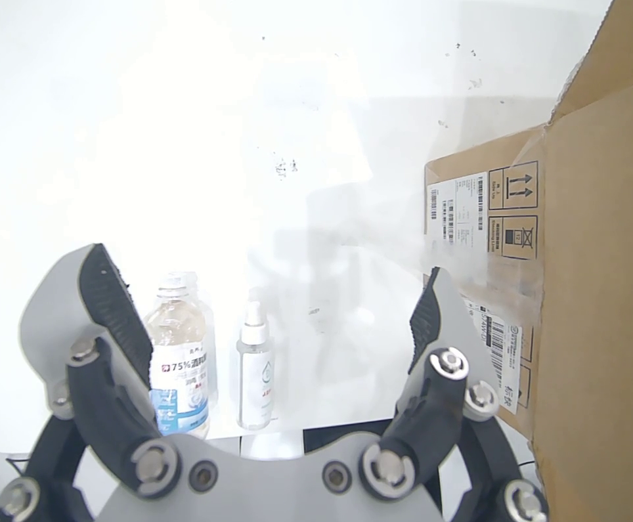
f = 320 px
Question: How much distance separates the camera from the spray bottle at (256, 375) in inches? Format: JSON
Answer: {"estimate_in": 13}

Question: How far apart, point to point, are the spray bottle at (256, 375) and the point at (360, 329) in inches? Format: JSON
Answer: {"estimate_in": 5}

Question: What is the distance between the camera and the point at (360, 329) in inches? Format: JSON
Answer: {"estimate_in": 15}

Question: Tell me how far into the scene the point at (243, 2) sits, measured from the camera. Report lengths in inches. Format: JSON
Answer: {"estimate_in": 12}

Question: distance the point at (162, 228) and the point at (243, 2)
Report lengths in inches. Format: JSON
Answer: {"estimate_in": 10}

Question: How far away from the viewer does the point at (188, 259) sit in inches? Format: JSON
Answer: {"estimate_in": 13}

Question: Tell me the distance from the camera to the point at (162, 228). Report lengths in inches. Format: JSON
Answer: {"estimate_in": 13}

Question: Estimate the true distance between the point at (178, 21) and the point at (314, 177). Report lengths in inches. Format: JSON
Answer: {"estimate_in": 9}

